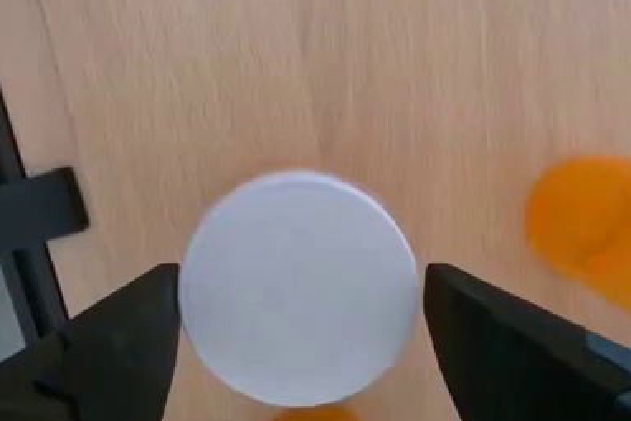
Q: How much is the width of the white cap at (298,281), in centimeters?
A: Close to 4.2 centimeters.
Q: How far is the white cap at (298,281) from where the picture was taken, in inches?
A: 3.7 inches, roughly.
